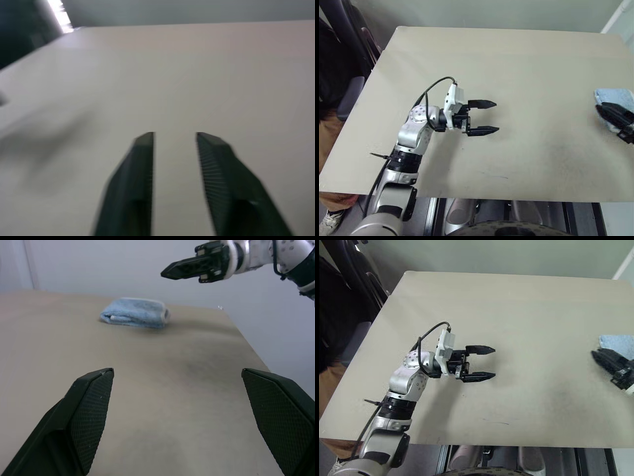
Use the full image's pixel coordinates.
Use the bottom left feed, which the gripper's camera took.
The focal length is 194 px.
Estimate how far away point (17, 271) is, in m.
0.756
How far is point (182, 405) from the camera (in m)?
0.237
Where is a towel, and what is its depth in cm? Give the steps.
Pixel: (133, 313)
Endpoints: (104, 308), (169, 316)
Size in pixels = √((169 - 104)² + (316 - 308)²) = 65 px
Physical size ≈ 15.6 cm
Depth = focal length × physical size / size in pixels = 194 × 15.6 / 65 = 46.6 cm
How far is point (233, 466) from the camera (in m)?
0.173
